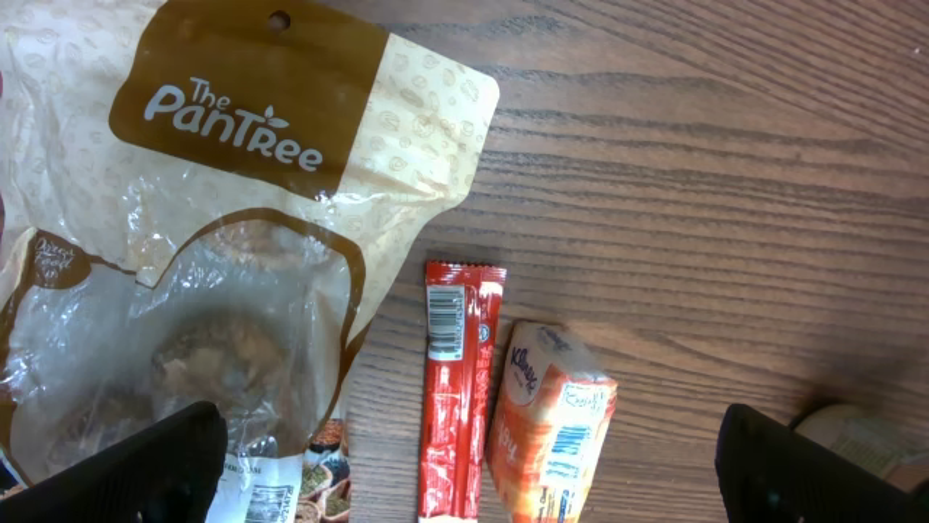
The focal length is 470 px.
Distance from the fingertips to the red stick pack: ten centimetres.
